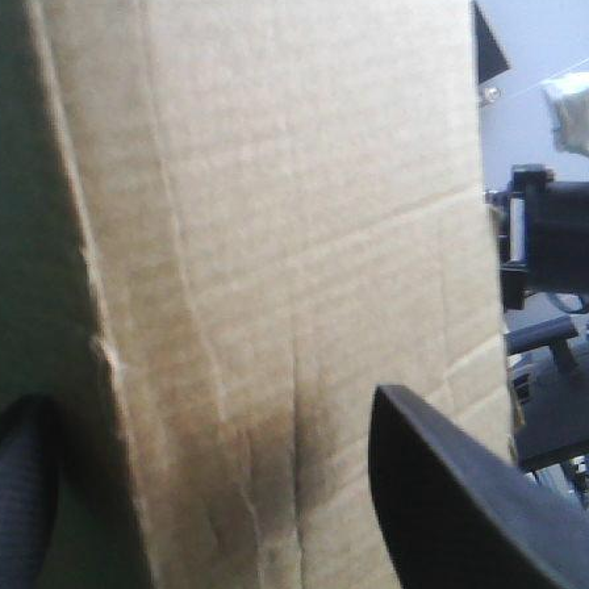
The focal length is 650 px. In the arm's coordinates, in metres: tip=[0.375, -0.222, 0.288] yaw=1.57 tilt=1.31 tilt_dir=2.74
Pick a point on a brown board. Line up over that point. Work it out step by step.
Brown board: pixel (291, 180)
Where the gripper would land: (214, 436)
Error right in the picture ~ -0.015 m (measured in the arm's xy plane; from this camera angle, the point appears right of the landing spot)
Error up in the picture ~ 0.039 m
Picture right, in the arm's axes = (cos(yaw), sin(yaw)) = (cos(1.57), sin(1.57)) = (0.001, 1.000)
Picture up, in the arm's axes = (-sin(yaw), cos(yaw)) = (-1.000, 0.001)
Move = error right * picture right + error up * picture up = -0.015 * (0.001, 1.000) + 0.039 * (-1.000, 0.001) = (-0.039, -0.015) m
New position = tip + move = (0.375, -0.222) + (-0.039, -0.015) = (0.336, -0.237) m
Distance to move = sqrt((-0.039)**2 + (-0.015)**2) = 0.042 m
Already lined up (within 0.02 m)? 0.042 >= 0.02, so no
